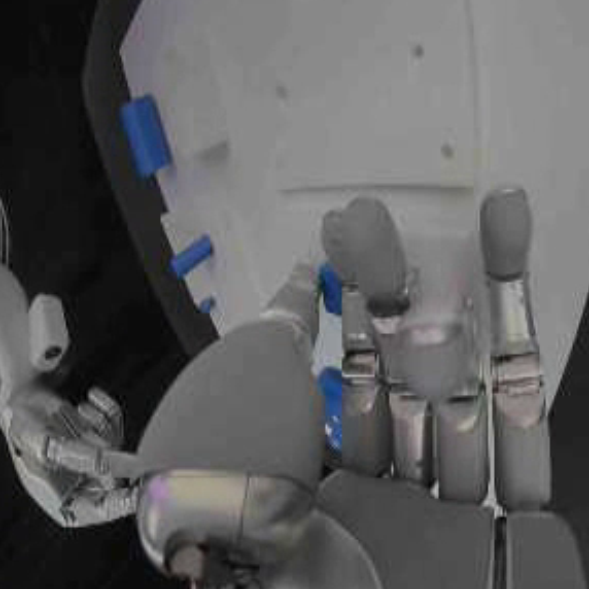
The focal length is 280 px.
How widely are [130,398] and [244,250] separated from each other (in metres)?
1.262

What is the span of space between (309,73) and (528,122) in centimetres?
8.9

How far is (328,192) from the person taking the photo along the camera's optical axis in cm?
13.5

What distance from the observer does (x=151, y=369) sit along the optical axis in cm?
124.5

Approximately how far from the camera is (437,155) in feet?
0.286

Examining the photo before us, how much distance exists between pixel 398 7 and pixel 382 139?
1.64 inches

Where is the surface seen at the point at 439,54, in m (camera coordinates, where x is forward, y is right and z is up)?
(0.072, 0.045, 0.066)

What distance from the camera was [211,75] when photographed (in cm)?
15.4

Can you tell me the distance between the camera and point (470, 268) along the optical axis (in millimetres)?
98

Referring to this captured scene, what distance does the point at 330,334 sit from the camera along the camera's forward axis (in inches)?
7.45

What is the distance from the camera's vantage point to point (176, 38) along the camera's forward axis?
163 millimetres

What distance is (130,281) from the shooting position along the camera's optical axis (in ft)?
3.163

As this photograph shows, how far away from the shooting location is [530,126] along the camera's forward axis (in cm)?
6.3

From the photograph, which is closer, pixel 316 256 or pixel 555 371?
pixel 555 371

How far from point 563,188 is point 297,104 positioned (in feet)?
0.377

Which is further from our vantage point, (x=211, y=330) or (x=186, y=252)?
(x=211, y=330)

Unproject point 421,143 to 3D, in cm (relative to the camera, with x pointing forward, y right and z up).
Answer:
(9.0, 4.5, 4.6)

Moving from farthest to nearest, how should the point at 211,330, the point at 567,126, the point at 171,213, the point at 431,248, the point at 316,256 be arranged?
the point at 211,330
the point at 171,213
the point at 316,256
the point at 431,248
the point at 567,126

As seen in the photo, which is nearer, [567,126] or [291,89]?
[567,126]

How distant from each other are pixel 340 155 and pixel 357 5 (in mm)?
52

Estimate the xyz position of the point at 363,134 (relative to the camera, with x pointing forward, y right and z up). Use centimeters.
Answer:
(10.5, 2.7, 5.3)

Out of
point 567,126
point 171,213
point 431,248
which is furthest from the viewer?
point 171,213

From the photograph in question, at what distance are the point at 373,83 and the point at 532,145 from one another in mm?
61
